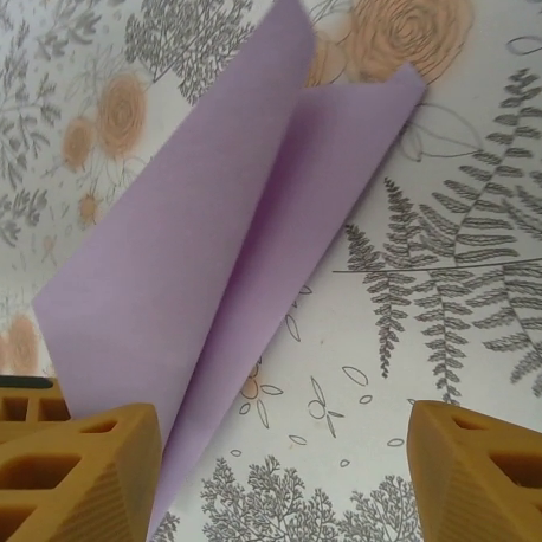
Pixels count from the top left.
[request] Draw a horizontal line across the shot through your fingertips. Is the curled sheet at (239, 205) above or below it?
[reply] Above
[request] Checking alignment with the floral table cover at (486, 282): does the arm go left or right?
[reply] Right
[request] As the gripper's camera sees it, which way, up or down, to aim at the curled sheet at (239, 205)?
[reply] Up
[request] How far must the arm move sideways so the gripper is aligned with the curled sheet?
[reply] Left: 13mm
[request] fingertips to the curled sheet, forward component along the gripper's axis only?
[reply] 58mm
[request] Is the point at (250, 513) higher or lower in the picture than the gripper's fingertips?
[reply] Lower
